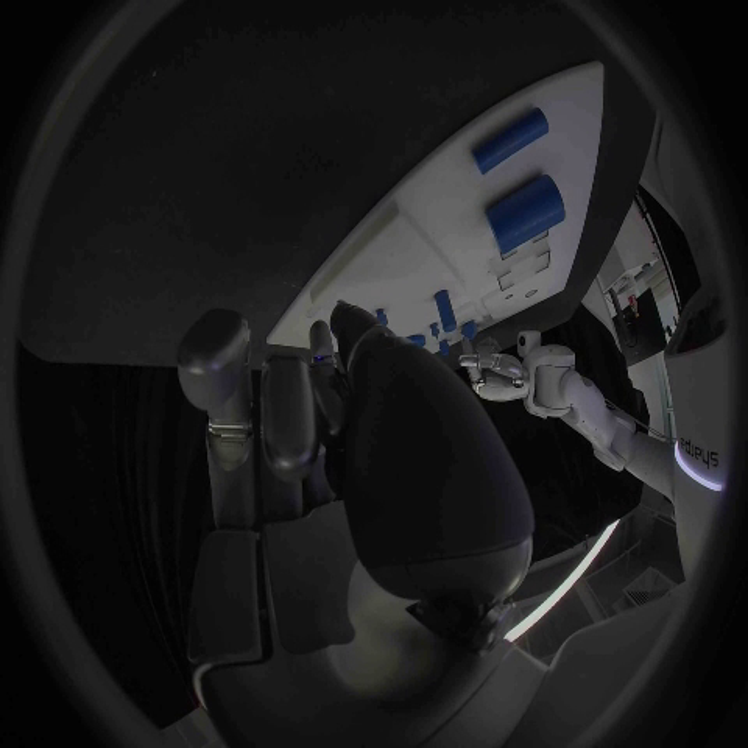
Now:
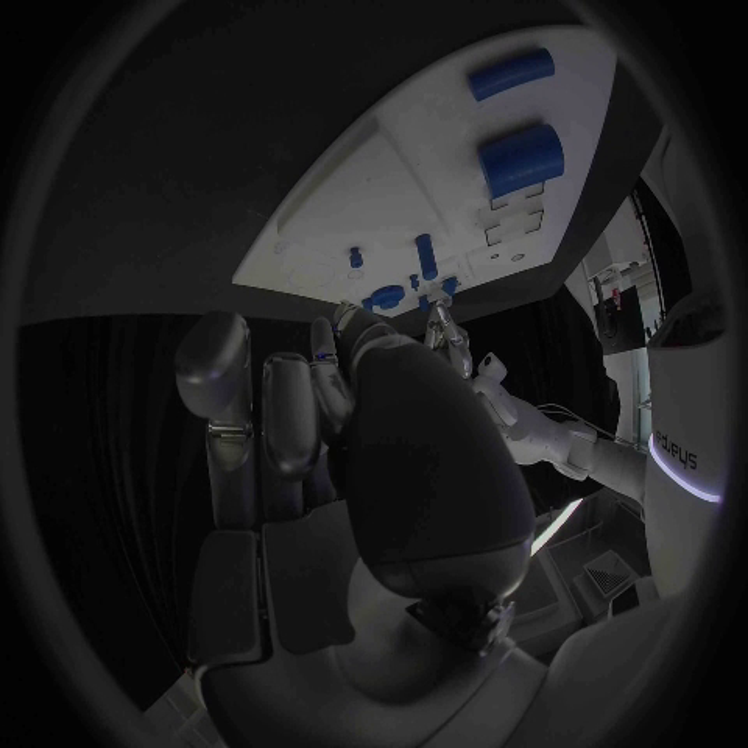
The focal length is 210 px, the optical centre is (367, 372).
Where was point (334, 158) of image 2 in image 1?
[360, 237]
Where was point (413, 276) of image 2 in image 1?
[433, 324]
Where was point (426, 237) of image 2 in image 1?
[443, 292]
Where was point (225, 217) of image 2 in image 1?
[262, 288]
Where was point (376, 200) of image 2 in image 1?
[398, 269]
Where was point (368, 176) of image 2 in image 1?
[391, 251]
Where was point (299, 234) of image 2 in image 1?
[331, 302]
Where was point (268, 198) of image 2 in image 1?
[302, 272]
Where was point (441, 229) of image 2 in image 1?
[457, 283]
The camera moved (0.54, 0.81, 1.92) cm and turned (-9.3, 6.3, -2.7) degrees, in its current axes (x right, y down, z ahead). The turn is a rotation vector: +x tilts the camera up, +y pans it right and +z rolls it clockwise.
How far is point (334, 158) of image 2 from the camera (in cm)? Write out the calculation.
Match in image 1: (360, 237)
Lens distortion: too large to triangulate
Estimated depth ≈ 10.6 cm
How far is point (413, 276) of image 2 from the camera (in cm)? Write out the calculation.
Match in image 1: (433, 324)
Lens distortion: too large to triangulate
Estimated depth ≈ 30.7 cm
